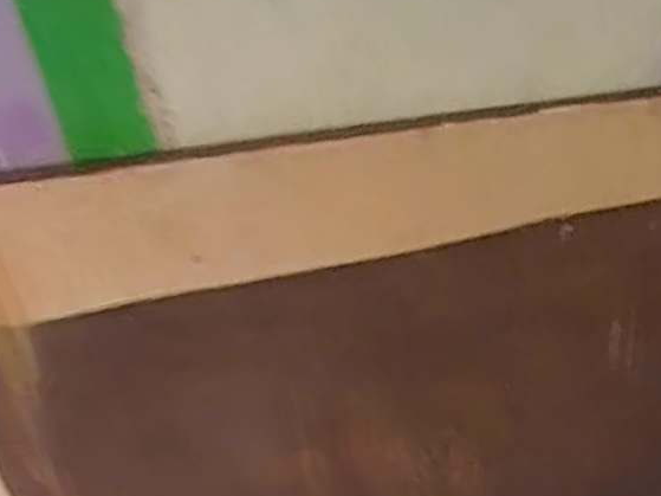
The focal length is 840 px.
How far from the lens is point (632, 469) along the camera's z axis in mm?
1483

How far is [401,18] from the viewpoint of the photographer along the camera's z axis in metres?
1.189

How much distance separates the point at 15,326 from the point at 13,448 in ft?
0.747

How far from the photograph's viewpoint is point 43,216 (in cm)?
100.1

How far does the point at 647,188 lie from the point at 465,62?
0.350 meters

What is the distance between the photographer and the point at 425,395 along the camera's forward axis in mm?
1344

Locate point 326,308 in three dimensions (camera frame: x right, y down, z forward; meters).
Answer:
(-0.003, 0.086, 1.200)

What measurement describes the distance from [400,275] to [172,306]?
12.10 inches

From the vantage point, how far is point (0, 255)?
102.0 cm

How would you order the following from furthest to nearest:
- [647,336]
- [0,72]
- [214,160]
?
[647,336]
[214,160]
[0,72]

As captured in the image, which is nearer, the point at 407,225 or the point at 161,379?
the point at 407,225

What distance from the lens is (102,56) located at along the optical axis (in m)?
1.037

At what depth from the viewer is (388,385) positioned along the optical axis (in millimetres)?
1314

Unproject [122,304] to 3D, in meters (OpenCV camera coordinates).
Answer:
(-0.250, 0.073, 1.093)

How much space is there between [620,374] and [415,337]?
41.5 centimetres

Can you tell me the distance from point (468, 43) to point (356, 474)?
71.6 cm

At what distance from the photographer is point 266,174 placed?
1021 millimetres

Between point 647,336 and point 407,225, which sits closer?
point 407,225

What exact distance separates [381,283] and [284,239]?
0.179 meters

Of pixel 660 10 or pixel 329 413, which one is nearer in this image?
pixel 660 10

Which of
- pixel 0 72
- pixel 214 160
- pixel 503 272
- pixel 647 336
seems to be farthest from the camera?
pixel 647 336

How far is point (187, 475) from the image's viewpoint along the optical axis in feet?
4.431

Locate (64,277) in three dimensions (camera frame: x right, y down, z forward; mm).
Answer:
(-303, 38, 1049)
